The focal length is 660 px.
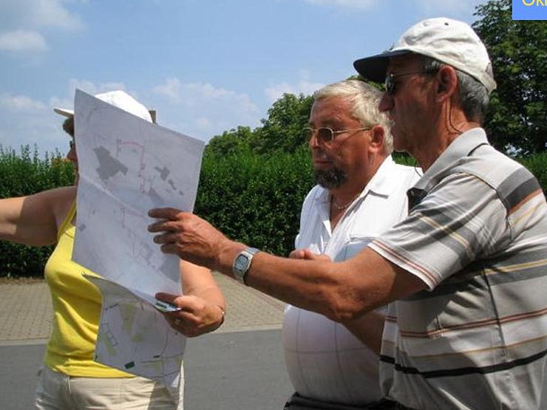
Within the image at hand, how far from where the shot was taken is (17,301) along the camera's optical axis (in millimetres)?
10420

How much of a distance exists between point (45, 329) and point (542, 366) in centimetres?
786

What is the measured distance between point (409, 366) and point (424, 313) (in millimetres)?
171

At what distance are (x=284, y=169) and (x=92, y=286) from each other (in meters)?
11.4

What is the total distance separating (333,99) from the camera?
9.16ft

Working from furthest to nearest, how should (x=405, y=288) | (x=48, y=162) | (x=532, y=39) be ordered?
1. (x=532, y=39)
2. (x=48, y=162)
3. (x=405, y=288)

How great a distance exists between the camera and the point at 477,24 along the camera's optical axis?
32782 millimetres

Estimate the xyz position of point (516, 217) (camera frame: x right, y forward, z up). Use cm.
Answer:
(60, 163, -3)

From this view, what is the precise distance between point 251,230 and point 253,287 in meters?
11.6

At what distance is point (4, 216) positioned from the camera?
2.74 metres

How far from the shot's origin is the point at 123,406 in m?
2.41

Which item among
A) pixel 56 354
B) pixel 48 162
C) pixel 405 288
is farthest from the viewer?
pixel 48 162

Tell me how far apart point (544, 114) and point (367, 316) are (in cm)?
3026

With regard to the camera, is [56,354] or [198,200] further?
[198,200]

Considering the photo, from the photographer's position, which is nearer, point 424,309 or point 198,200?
point 424,309

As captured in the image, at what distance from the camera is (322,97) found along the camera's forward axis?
284cm

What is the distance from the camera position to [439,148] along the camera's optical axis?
1855 millimetres

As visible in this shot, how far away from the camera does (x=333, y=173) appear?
275cm

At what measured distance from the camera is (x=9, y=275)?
1203 cm

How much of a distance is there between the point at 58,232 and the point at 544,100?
3096cm

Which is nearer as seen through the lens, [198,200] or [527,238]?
[527,238]

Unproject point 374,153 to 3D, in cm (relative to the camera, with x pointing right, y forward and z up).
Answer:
(42, 276, 22)

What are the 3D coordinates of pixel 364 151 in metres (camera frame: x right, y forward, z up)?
(0.38, 2.74, 0.22)
